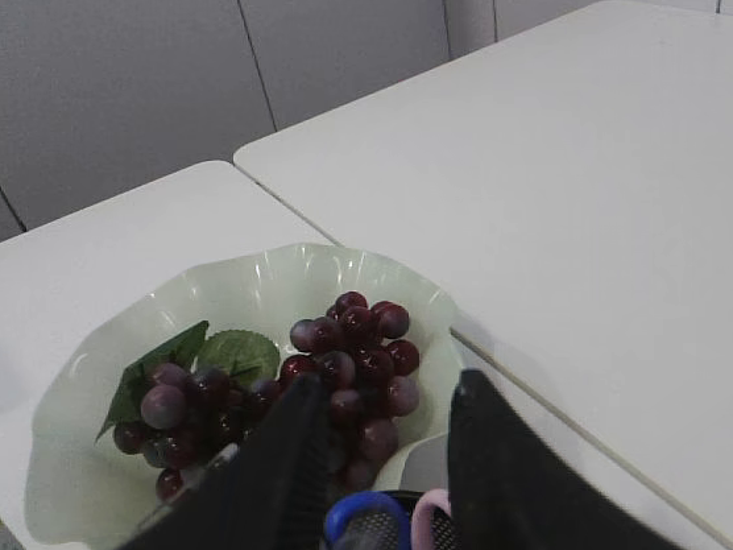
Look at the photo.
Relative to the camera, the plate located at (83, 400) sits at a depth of 14 inches.
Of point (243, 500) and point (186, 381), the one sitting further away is point (186, 381).
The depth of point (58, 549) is 13 inches.
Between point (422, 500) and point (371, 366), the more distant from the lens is point (371, 366).
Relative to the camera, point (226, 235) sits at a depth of 22 inches.
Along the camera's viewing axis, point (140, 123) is 39 inches out.
